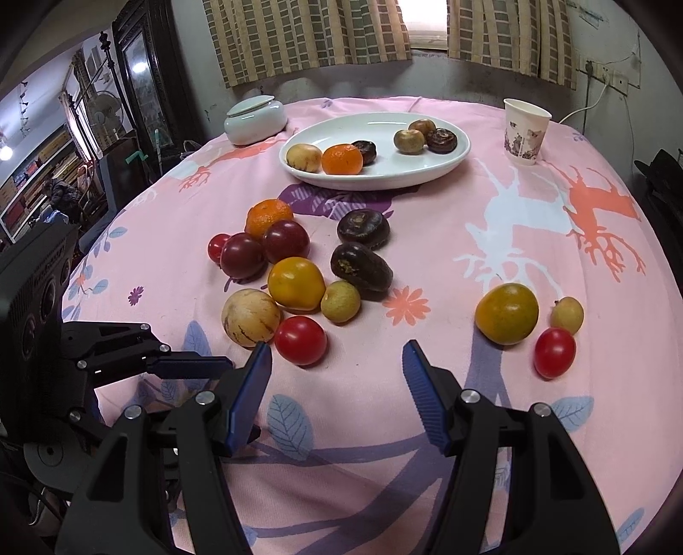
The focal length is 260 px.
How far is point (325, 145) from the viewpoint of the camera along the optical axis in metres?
0.370

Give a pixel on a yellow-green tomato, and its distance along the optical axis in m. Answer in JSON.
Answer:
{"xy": [507, 314], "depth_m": 0.130}

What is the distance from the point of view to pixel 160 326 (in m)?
0.204

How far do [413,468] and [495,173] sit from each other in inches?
12.67

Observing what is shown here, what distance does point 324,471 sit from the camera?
0.386ft

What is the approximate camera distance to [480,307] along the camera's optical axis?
5.86 inches

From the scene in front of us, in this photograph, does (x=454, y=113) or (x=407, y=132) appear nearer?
(x=407, y=132)

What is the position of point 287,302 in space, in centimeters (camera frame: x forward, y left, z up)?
(17.4, 3.4, -1.5)

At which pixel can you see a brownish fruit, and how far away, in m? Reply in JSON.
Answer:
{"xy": [409, 141], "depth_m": 0.296}

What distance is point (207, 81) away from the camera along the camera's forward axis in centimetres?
107.5

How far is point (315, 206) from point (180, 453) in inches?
10.06

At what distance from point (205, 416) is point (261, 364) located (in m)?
0.039

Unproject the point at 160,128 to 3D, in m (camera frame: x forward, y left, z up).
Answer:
(1.185, 1.139, 0.962)

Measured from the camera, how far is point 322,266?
21.7 cm

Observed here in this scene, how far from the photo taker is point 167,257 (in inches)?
10.66

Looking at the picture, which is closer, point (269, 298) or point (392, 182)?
point (269, 298)

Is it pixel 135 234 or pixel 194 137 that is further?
pixel 194 137

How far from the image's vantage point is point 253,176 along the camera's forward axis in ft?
1.159

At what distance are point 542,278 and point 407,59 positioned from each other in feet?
3.344

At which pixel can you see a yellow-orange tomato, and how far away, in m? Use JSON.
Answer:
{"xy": [296, 282], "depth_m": 0.172}

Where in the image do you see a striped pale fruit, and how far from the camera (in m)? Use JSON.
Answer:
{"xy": [251, 317], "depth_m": 0.161}
